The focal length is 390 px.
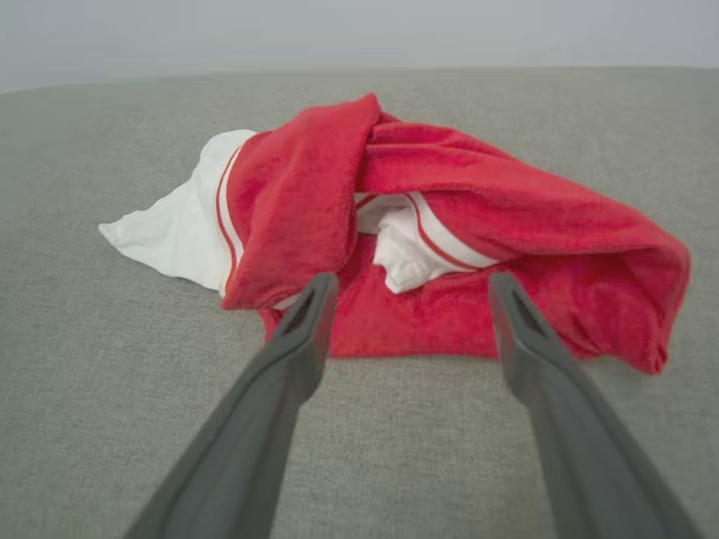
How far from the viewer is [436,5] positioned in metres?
0.487

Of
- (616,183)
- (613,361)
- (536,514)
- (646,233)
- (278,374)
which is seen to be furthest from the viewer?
(616,183)

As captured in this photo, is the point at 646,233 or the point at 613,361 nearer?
the point at 646,233

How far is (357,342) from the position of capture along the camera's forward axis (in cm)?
20.3

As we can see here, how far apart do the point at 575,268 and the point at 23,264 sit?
354mm

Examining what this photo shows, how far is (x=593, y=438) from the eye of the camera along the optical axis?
6.1 cm

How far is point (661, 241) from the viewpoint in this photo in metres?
0.129

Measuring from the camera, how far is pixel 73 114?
434 millimetres

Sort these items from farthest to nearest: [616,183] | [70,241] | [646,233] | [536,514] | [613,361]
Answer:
1. [70,241]
2. [616,183]
3. [613,361]
4. [536,514]
5. [646,233]

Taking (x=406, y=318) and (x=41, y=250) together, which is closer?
(x=406, y=318)

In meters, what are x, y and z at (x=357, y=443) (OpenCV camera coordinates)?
(0.000, 0.082, 0.184)

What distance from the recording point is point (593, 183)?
0.244m

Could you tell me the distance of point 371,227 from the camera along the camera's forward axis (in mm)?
210

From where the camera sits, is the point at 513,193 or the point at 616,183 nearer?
the point at 513,193

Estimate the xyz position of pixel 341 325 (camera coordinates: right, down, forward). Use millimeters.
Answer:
(-9, 29, 206)

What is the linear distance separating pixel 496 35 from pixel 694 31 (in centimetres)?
25.6

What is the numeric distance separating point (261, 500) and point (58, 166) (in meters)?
0.406

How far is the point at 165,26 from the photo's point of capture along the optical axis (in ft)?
1.964

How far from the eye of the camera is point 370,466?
179 millimetres

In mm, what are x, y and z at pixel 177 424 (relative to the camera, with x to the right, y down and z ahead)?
(-91, 78, 206)

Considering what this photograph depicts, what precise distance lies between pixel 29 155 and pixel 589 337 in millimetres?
489

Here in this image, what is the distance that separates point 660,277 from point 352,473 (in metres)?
0.158

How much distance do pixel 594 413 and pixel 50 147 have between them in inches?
19.08
